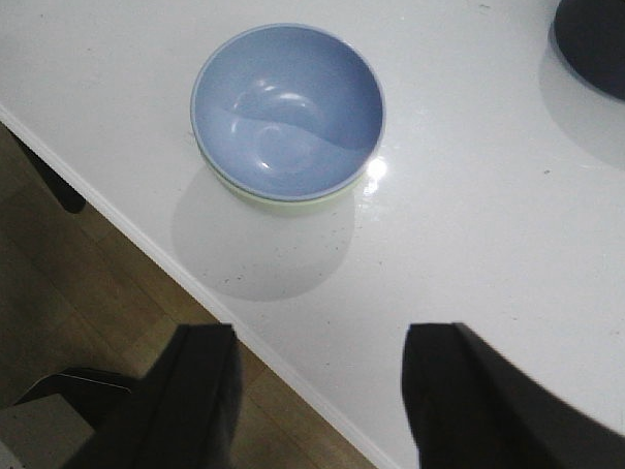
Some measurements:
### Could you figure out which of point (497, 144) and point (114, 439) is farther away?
point (497, 144)

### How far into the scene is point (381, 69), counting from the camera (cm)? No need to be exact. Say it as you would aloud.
forty-six centimetres

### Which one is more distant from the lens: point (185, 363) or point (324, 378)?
point (324, 378)

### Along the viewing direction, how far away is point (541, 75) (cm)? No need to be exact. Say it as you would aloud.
forty-seven centimetres

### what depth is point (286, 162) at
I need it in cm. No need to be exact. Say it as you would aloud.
forty centimetres

